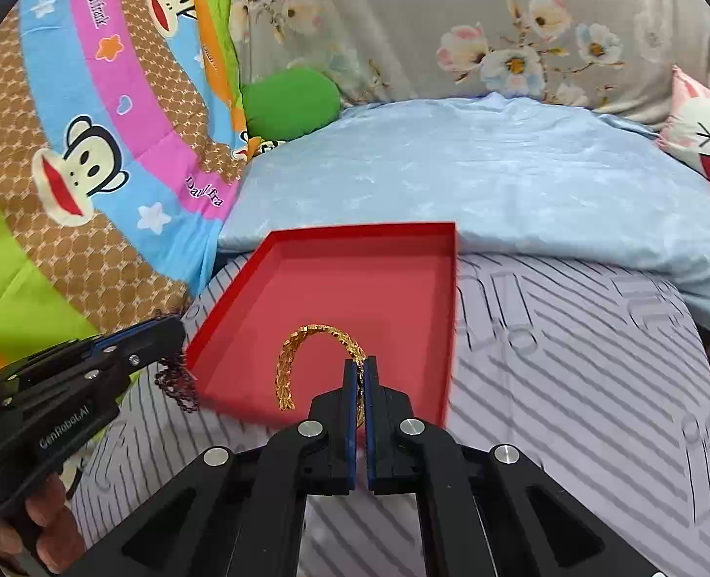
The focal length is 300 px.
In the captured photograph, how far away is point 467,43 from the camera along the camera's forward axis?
0.673m

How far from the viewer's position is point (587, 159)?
17.07 inches

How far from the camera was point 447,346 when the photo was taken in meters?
0.257

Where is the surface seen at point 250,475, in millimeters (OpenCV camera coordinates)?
(-27, 48, 65)

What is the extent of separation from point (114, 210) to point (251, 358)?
0.355 meters

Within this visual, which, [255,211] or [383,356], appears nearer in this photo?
[383,356]

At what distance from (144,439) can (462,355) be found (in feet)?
1.113

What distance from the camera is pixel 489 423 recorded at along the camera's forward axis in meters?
0.196

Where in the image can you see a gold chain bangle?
(285,368)

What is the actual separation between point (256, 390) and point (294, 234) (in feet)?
0.676

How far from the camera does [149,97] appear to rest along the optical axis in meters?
0.431

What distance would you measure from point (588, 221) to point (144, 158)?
0.735 metres

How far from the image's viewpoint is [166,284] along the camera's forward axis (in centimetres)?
41.3

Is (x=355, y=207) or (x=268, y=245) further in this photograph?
(x=355, y=207)

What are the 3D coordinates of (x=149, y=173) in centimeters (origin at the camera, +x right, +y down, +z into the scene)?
(-38.4, -21.6, 44.0)

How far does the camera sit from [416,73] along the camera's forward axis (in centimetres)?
81.6

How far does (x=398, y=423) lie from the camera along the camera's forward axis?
3.32 inches

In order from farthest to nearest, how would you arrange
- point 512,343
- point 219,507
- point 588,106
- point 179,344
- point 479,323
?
point 588,106
point 479,323
point 512,343
point 179,344
point 219,507

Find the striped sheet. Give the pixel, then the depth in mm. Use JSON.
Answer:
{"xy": [578, 356], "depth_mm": 210}
